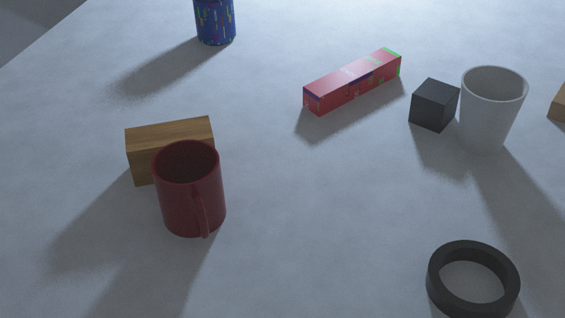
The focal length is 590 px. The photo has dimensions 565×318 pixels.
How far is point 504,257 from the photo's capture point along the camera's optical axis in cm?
67.3

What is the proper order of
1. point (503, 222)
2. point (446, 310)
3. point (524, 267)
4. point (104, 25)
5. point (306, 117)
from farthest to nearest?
point (104, 25)
point (306, 117)
point (503, 222)
point (524, 267)
point (446, 310)

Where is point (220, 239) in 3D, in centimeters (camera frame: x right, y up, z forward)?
(-7.7, -10.0, 73.6)

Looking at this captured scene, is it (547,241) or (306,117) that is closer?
(547,241)

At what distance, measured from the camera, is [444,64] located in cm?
101.2

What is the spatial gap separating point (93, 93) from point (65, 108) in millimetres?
53

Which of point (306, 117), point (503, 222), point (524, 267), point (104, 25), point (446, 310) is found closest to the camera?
point (446, 310)

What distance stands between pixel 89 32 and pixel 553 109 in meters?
0.826

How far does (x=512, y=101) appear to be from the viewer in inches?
29.82

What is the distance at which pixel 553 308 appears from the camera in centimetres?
65.0

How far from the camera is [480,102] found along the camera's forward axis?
0.769m

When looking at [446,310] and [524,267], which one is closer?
[446,310]

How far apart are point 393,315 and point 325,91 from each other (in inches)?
14.70

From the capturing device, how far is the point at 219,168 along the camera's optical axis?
70.7cm

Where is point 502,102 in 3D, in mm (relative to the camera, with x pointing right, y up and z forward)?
(281, 72, 756)

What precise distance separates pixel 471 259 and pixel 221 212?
0.307 m

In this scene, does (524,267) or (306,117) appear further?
(306,117)

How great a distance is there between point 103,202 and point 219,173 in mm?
186

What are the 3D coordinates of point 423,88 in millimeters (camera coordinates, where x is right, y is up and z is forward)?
(208, 104, 873)

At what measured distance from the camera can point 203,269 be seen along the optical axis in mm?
702

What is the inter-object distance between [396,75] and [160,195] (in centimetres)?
47.4

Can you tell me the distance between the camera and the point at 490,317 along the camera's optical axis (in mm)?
628

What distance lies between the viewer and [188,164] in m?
0.763
